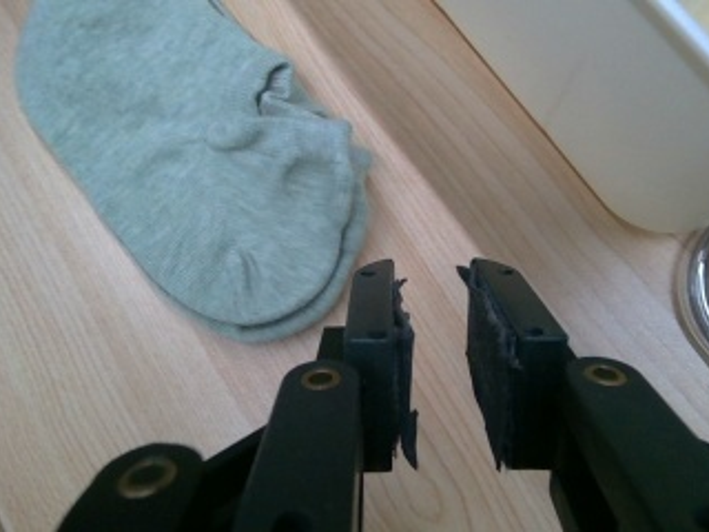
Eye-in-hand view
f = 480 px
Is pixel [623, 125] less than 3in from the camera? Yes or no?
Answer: No.
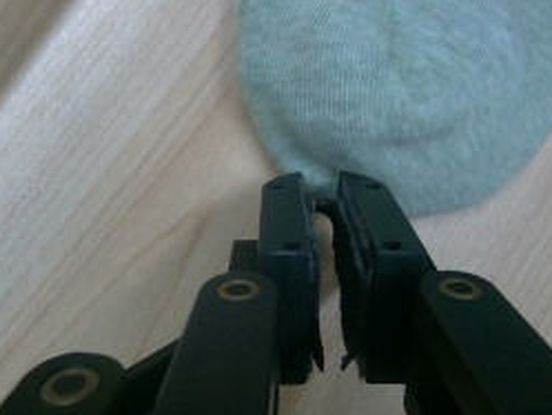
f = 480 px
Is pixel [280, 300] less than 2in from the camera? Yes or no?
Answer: No.
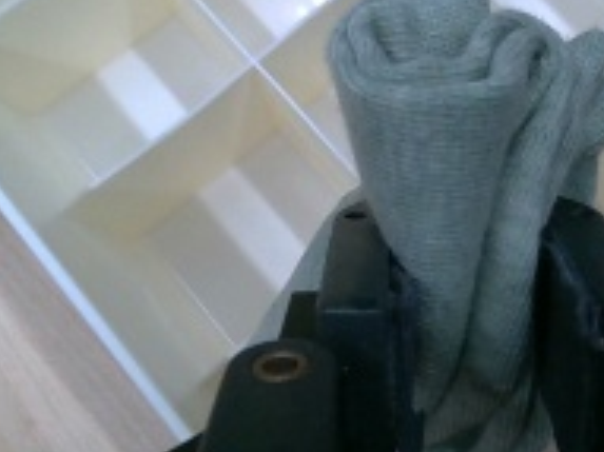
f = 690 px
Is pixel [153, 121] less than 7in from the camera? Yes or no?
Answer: No.
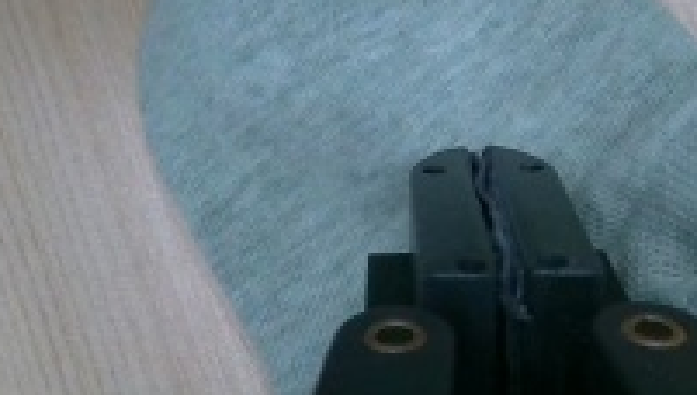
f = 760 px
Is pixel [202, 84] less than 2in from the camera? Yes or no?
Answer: No.
